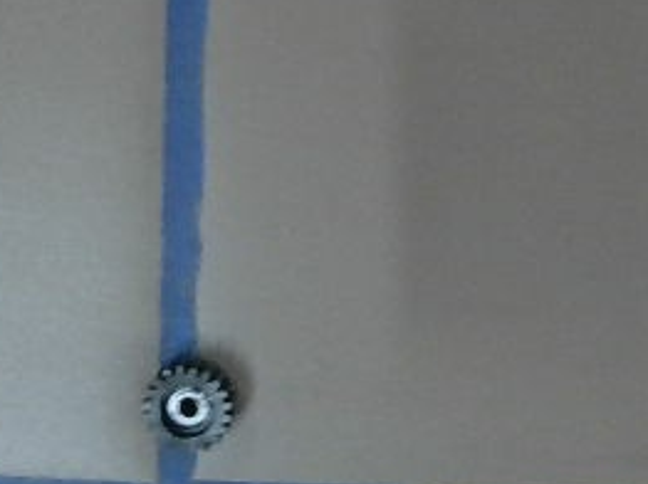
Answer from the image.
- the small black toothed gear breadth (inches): 0.8
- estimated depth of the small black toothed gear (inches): 10.9
